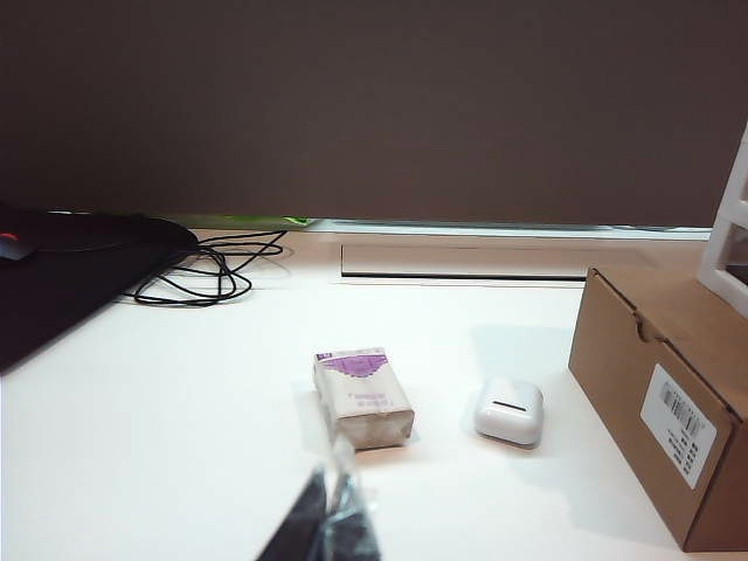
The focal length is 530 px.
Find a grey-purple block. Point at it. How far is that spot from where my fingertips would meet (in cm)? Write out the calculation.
Where the fingertips would meet: at (332, 494), depth ≈ 9.5 cm
Grey-purple block: at (361, 395), depth ≈ 35.0 cm
Ahead = object depth − fingertip depth = 35.0 − 9.5 = 25.5 cm
Right of the fingertips ≈ -0.5 cm
Down from the fingertips ≈ 3.7 cm
Straight-line distance = √(ahead² + right² + down²) = √(25.5² + (-0.5)² + 3.7²) = 25.8 cm
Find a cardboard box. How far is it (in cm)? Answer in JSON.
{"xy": [655, 397], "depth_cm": 31.9}
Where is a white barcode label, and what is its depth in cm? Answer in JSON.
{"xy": [678, 427], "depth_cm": 29.7}
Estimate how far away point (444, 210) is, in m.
0.673
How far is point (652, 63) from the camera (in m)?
0.601
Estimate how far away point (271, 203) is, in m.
0.659
